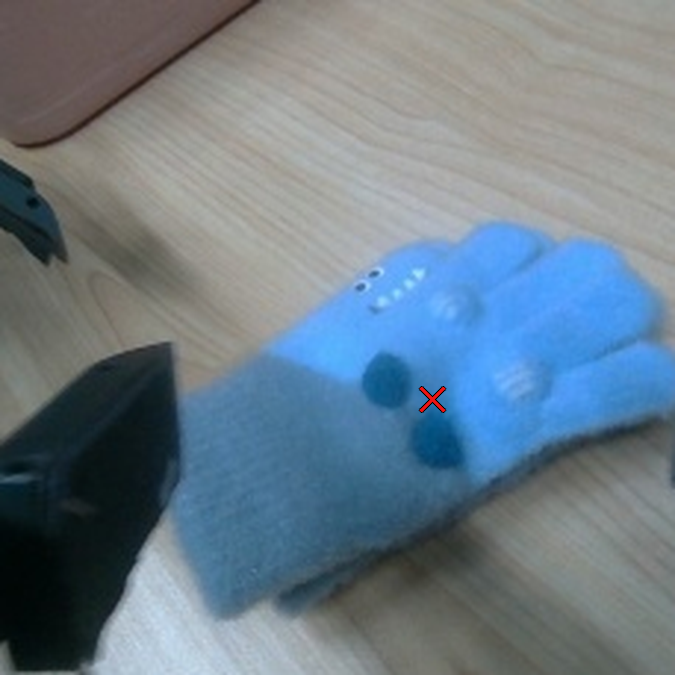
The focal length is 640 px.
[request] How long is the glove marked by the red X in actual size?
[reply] 130 millimetres
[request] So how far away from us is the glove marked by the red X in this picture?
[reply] 159 millimetres
